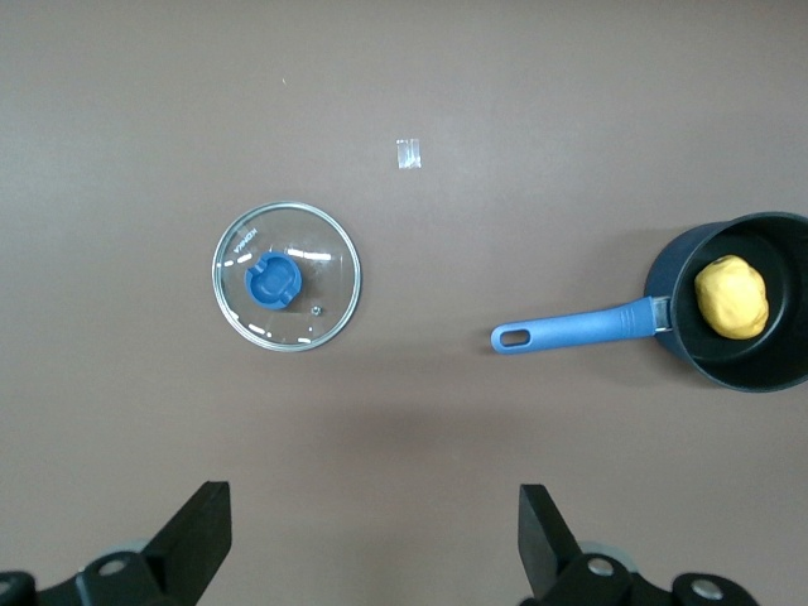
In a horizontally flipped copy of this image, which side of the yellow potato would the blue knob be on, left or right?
right
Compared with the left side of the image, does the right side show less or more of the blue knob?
less
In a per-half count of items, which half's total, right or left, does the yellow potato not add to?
left
